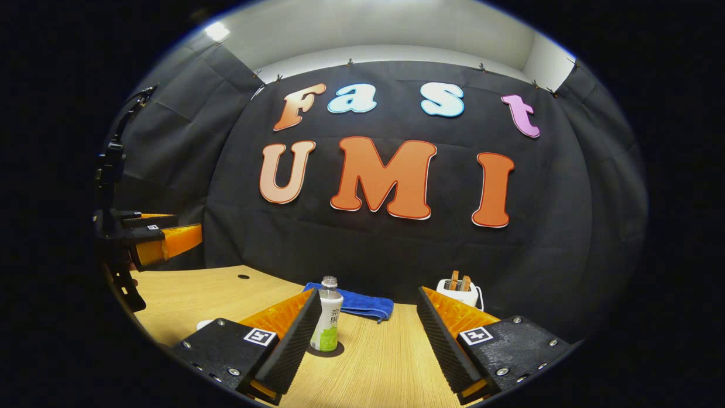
pixel (270, 180) z-depth - 81.7 cm
pixel (270, 180) to the folded blue cloth at (350, 304) dist - 69.9 cm
the folded blue cloth at (350, 304) or pixel (311, 184) in front - the folded blue cloth at (350, 304)
Euclidean pixel (311, 184)–pixel (374, 338) - 65.9 cm
pixel (488, 112) vs pixel (310, 106) farther - pixel (310, 106)
lens-to-pixel (380, 164) distance - 67.0 cm
